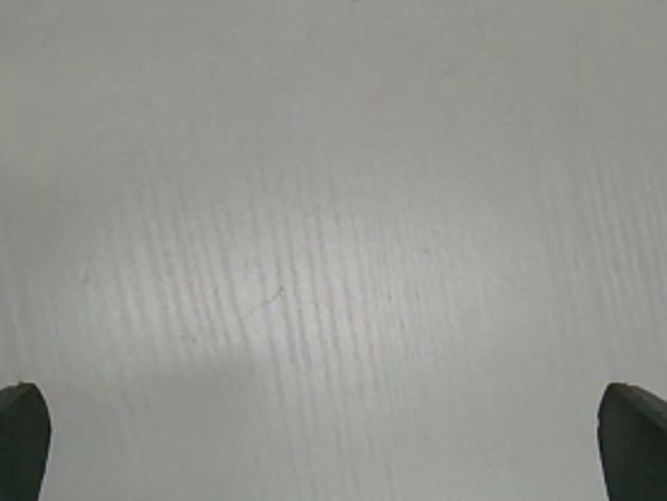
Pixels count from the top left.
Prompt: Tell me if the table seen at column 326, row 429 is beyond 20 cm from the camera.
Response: Yep

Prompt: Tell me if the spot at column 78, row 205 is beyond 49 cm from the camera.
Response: Nope

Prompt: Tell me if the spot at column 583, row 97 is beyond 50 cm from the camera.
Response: Nope

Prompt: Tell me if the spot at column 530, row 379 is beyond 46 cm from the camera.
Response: Nope

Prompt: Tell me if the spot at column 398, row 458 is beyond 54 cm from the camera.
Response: Nope

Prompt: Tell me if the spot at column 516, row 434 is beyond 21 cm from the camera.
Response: Yep

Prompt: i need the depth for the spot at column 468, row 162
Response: Around 29.5 cm

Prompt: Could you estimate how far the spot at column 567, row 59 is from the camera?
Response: Around 30.8 cm

